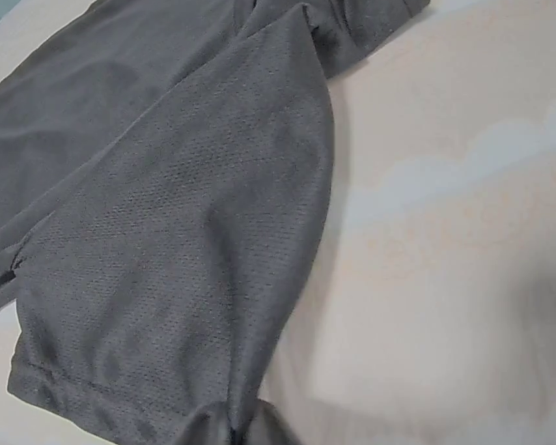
Query: From the camera, how far is the point at (x=60, y=59)? [inches] Tell me briefly.
Result: Around 10.4 inches.
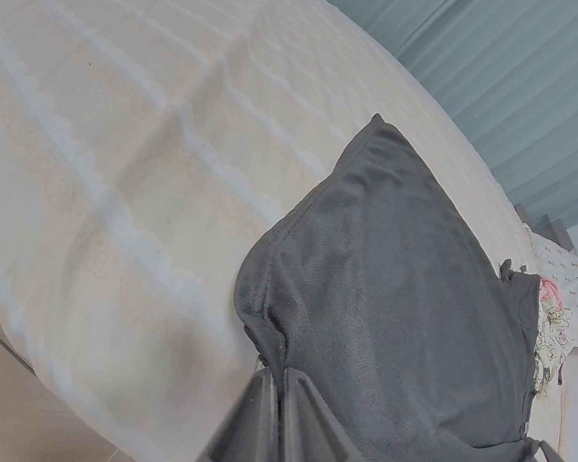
Query: From the camera, how far is the point at (x=77, y=79)? [inches] Tell me briefly.
Result: Around 4.9 inches.
